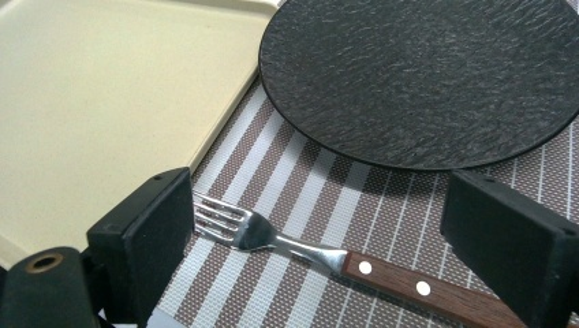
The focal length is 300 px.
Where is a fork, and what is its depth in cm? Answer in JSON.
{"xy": [228, 223], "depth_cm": 17.9}
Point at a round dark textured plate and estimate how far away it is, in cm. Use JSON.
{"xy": [426, 85], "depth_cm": 19.5}
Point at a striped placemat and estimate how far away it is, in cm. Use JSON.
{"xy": [340, 202], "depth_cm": 17.6}
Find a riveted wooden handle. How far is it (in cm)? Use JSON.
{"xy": [463, 304], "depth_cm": 13.1}
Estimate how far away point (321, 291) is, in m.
0.153
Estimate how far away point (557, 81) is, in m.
0.172
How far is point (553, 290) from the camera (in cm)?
6.2
